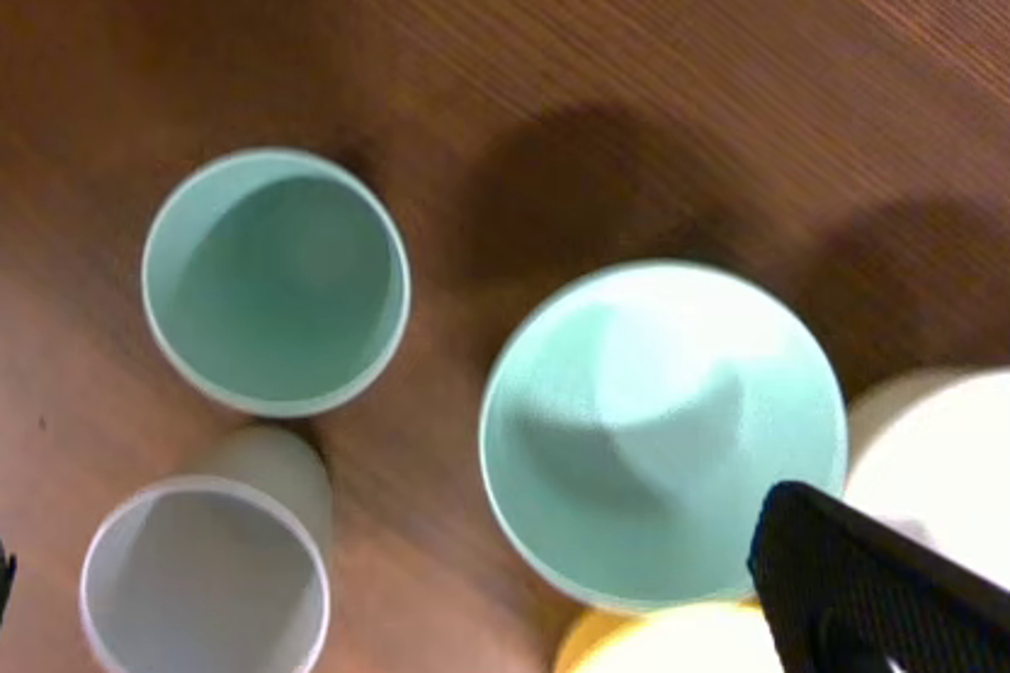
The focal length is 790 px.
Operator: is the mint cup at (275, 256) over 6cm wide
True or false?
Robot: True
